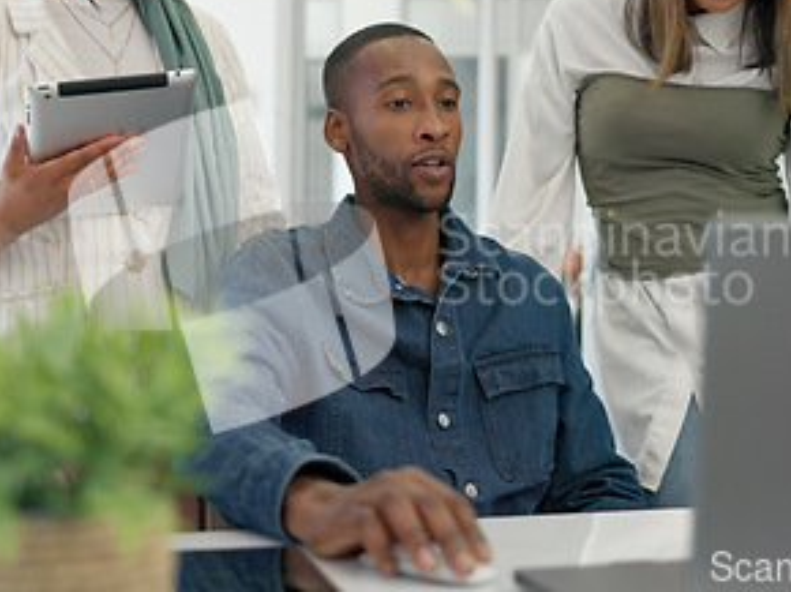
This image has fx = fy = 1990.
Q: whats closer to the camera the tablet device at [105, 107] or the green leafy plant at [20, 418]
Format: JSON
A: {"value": "green leafy plant"}
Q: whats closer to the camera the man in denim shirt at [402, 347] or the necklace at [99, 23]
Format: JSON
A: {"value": "man in denim shirt"}
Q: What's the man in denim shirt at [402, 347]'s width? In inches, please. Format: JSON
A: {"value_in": 18.0}
